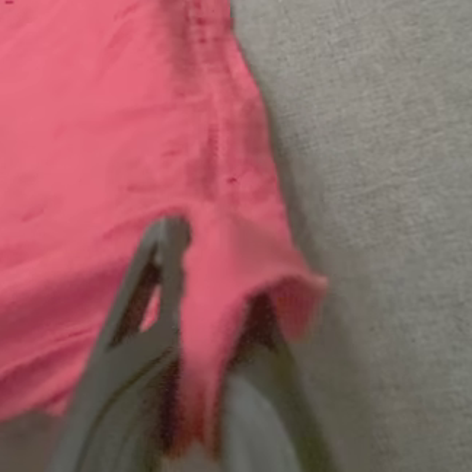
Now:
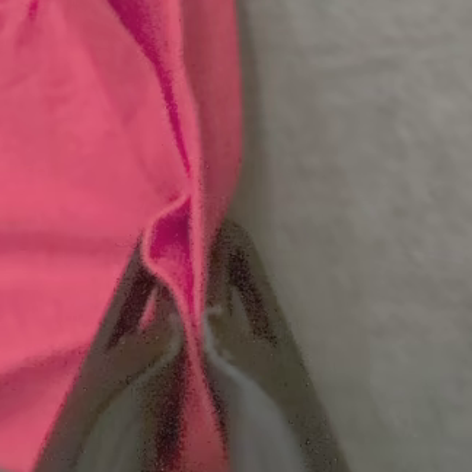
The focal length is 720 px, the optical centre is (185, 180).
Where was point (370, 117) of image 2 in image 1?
[387, 215]
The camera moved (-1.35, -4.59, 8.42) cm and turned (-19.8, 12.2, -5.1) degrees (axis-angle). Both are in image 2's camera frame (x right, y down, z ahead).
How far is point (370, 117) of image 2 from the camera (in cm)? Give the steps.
In image 1: (387, 215)
Lens distortion: small
With the camera's turn undone = (387, 215) rotated by (19.8, -12.2, 5.1) degrees = (240, -26)
Shift in y = -26 − 117 = -143 px
Pixels from centre = -26 − 180 = -206 px
Depth = (focal length × move down − pixels from centre × move ahead) / shift = (720 × (-4.59) − (-206) × 8.42) / (-143) = (-3304.8 − (-1734.52)) / (-143) = -1570.28 / (-143) = 11.0 cm
